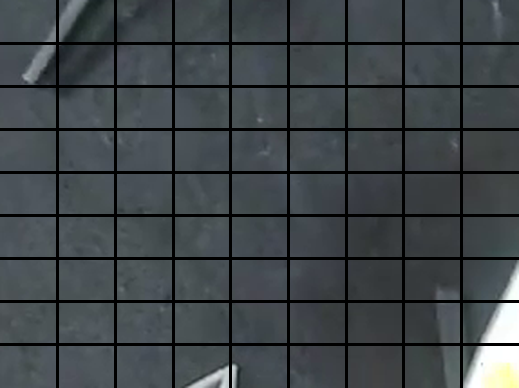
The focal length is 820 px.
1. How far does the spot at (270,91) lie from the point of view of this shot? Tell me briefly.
Roughly 14.8 cm from the viewpoint.
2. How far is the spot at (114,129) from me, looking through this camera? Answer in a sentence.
It's roughly 15.5 cm from the lens.
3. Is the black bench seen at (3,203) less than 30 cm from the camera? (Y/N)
Y.
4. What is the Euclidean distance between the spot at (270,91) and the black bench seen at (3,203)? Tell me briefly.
Somewhere around 5.6 cm.
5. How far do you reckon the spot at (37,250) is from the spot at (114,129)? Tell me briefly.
2.8 cm or so.
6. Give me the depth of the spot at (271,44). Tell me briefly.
Estimated at 14.8 cm.
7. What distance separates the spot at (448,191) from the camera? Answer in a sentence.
I'd estimate 13.9 cm.
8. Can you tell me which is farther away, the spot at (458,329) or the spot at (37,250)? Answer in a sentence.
My answer is the spot at (37,250).
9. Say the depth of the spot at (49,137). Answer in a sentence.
It's 15.8 cm away.
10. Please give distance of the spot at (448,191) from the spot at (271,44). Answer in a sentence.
The distance is about 4.1 cm.
